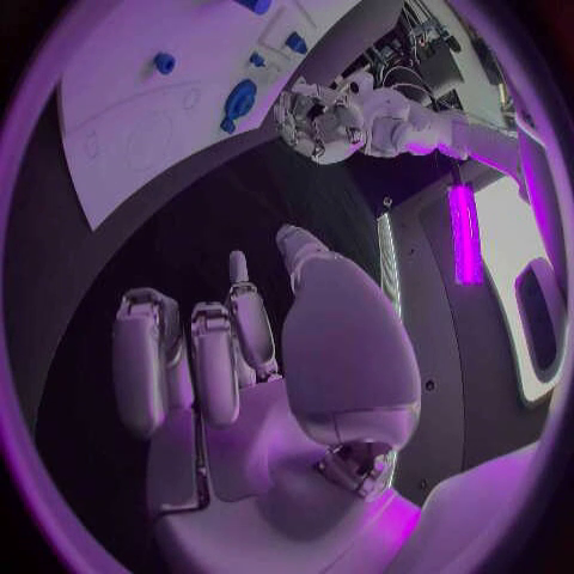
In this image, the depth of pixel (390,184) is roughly 2.29m.
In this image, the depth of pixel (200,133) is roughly 0.18m.
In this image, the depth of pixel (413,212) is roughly 2.08m.
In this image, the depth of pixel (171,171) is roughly 0.21m.
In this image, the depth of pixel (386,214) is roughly 2.56m.
